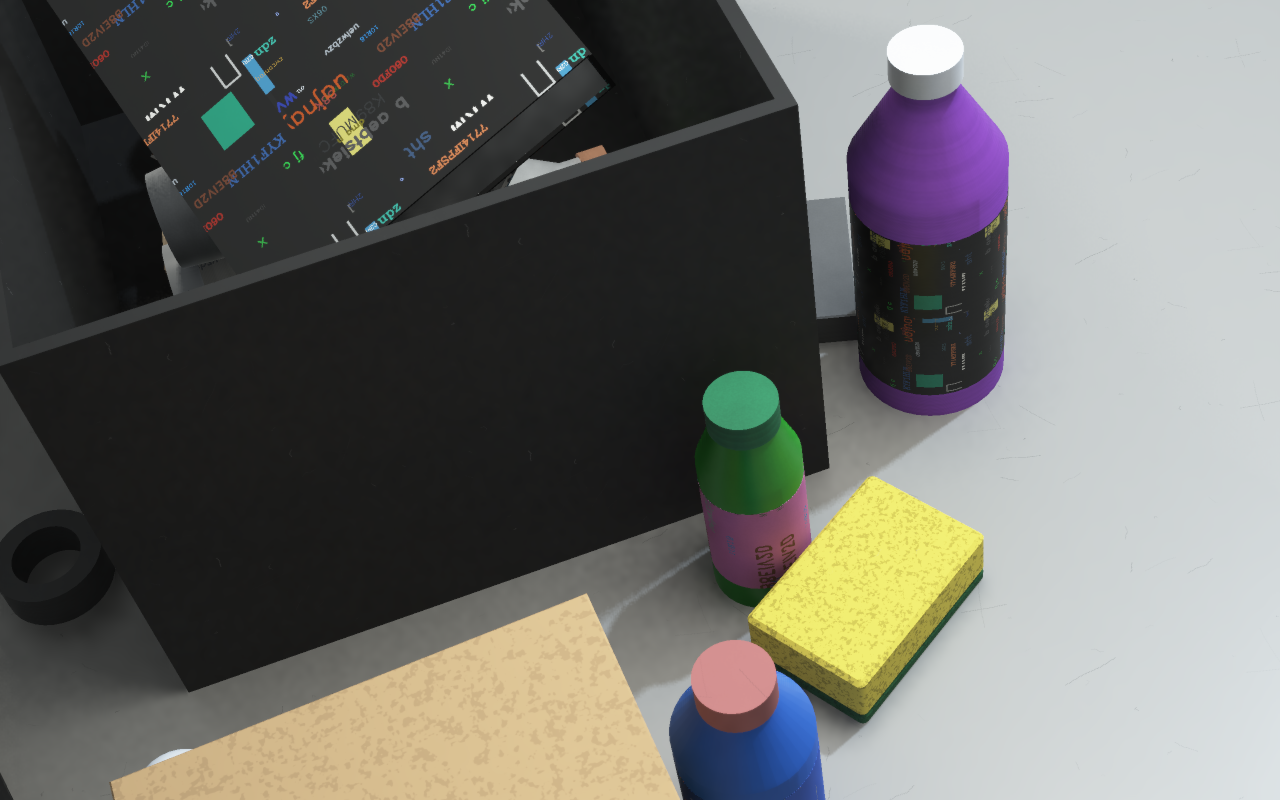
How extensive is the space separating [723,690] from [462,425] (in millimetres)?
169

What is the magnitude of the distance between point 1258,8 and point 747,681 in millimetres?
555

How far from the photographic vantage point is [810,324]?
0.802m

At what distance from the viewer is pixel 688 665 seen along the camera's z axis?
2.696 ft

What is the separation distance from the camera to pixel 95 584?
2.876 feet

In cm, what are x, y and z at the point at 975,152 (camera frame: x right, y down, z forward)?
(13.6, -10.0, 78.5)

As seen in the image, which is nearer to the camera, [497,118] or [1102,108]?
[497,118]

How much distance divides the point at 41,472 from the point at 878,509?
1.333ft

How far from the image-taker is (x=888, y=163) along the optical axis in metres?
0.788

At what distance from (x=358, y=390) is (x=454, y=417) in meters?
0.046

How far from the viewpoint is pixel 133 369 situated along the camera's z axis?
69.8 cm

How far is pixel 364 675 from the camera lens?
2.754 feet

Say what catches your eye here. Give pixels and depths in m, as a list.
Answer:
- sponge (868, 597): 0.795 m

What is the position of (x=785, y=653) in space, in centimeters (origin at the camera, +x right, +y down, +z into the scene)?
(6.0, 10.4, 79.4)

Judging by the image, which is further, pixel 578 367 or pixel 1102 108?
pixel 1102 108

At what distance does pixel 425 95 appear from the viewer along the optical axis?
763mm

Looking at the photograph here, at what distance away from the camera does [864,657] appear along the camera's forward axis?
777 millimetres
